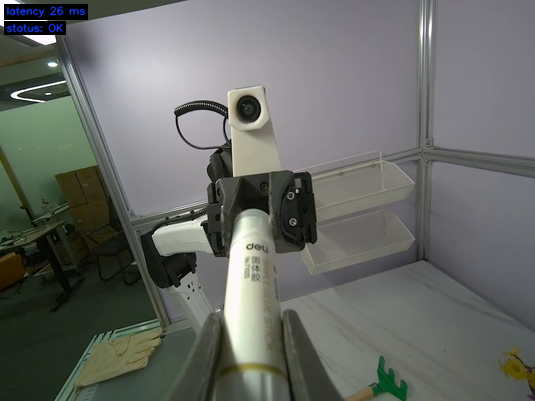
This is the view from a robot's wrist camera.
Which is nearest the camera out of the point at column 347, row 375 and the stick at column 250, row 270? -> stick at column 250, row 270
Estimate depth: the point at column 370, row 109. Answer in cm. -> 75.2
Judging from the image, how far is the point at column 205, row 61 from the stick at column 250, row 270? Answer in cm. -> 68.5
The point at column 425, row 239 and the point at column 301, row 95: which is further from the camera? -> point at column 425, row 239
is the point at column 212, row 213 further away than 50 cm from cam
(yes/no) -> No
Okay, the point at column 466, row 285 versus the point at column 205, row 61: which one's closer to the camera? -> point at column 205, row 61
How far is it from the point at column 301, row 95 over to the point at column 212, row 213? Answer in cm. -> 59.6
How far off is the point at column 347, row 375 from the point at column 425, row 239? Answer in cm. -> 58.1
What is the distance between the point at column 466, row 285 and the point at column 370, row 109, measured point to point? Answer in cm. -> 62.5
